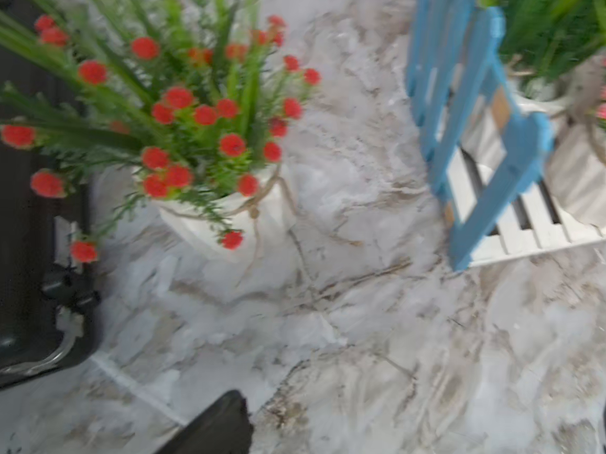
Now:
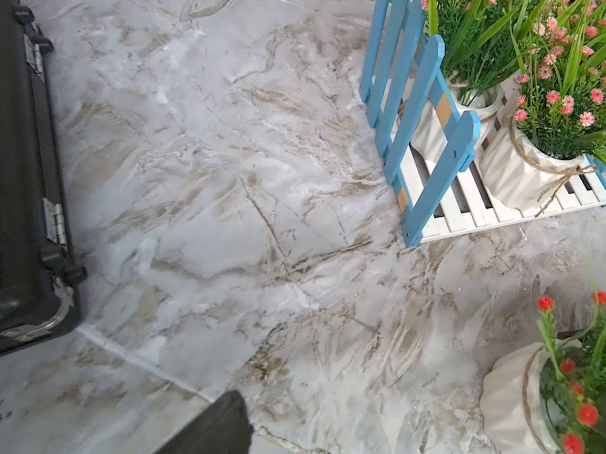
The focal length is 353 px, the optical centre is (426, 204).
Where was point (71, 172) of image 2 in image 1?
[99, 183]
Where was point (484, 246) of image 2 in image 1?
[549, 271]
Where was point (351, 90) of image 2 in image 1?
[395, 82]
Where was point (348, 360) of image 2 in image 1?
[378, 410]
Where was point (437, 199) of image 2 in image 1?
[493, 218]
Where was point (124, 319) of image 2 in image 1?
[138, 348]
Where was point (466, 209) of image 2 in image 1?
[527, 225]
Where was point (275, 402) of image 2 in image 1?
out of view
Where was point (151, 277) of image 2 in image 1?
[169, 301]
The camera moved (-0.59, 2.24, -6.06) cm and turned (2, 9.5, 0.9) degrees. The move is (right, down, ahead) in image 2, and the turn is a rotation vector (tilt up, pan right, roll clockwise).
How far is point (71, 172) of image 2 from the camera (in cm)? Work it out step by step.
Match in image 1: (99, 183)
Lens distortion: small
With the camera's turn undone = (99, 183) rotated by (-2, -9.5, -0.9) degrees = (-31, 199)
Shift in x = -31 − 71 = -102 px
Pixels from centre = -31 − 426 = -457 px
Depth = (focal length × move right − pixels from centre × move ahead) / shift = (353 × (-0.59) − (-457) × (-6.06)) / (-102) = (-208.27 − 2769.42) / (-102) = -2977.69 / (-102) = 29.2 cm
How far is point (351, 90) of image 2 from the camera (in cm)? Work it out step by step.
Match in image 1: (395, 82)
Lens distortion: small, but non-square pixels can throw off triangulation
Depth by eye ≈ 43.6 cm
